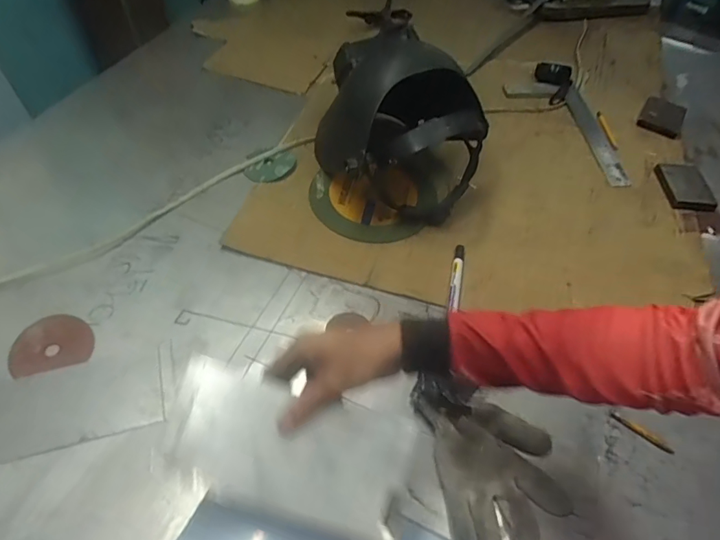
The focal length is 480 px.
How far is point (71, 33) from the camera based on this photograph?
4.445 ft

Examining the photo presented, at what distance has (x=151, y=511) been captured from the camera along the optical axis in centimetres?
50.3

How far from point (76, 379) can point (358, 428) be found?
368 mm

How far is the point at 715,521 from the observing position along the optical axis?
52.6 centimetres

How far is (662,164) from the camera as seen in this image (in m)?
0.859

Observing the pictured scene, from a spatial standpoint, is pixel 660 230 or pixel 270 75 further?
pixel 270 75

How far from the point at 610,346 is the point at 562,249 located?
0.379m

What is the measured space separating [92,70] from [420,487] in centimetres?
150.7

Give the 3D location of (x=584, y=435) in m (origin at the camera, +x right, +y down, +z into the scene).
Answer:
(0.267, 0.197, 0.571)

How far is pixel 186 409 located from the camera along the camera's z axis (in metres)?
0.432

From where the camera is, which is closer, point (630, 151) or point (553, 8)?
point (630, 151)

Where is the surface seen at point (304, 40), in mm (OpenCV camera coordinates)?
(-126, -521, 1092)

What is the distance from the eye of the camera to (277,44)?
42.39 inches

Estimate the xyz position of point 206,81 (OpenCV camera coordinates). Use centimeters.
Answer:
(-33.5, -41.1, 105.1)

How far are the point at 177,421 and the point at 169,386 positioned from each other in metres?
0.168

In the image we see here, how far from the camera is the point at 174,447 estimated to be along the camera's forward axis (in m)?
0.421

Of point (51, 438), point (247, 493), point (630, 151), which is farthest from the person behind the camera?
point (630, 151)

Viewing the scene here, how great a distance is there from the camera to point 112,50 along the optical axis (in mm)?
1384

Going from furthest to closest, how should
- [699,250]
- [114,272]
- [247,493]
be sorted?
1. [699,250]
2. [114,272]
3. [247,493]

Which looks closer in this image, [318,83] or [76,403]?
[76,403]

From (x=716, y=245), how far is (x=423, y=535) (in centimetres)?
65.3

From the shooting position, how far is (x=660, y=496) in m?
0.539

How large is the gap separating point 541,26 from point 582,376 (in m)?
1.021
